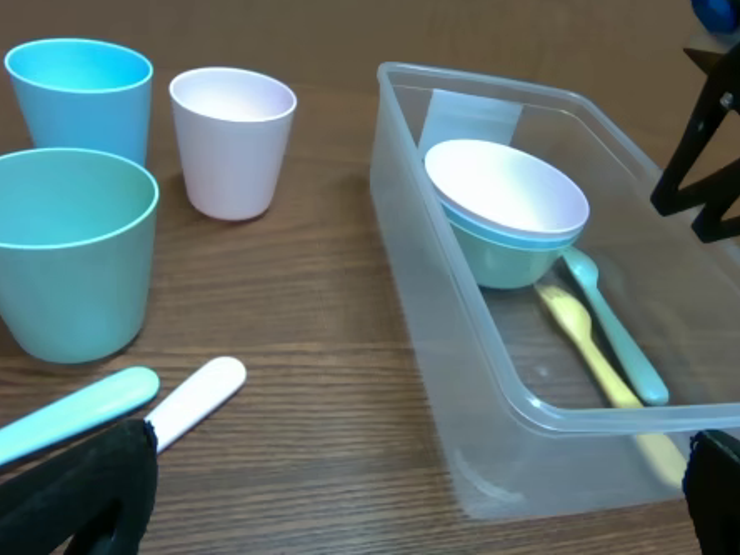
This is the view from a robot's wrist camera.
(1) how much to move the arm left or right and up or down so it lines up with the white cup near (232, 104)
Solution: Left by 133 mm, then up by 3 mm
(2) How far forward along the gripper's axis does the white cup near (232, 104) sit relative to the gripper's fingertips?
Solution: Approx. 308 mm
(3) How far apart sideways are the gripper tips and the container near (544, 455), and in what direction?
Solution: Right by 45 mm
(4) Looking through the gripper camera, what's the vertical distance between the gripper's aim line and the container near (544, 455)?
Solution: Down by 83 mm
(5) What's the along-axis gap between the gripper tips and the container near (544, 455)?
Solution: Approx. 78 mm
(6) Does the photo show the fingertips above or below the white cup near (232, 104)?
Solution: Below
